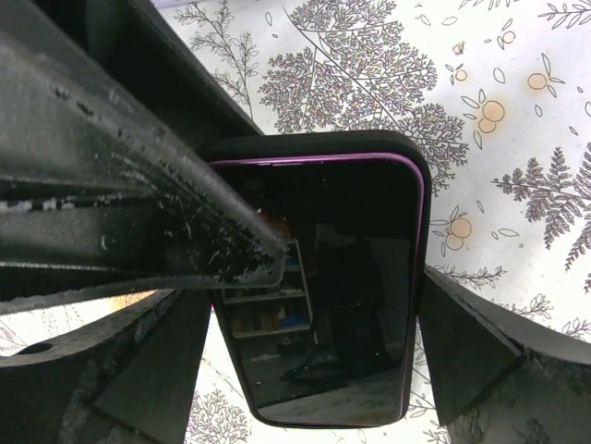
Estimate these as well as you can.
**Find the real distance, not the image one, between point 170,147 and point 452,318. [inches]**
3.2

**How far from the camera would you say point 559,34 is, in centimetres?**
18.6

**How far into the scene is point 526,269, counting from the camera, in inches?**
7.3

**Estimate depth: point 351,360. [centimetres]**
15.5

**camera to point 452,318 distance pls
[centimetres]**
10.4

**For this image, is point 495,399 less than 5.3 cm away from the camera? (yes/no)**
no

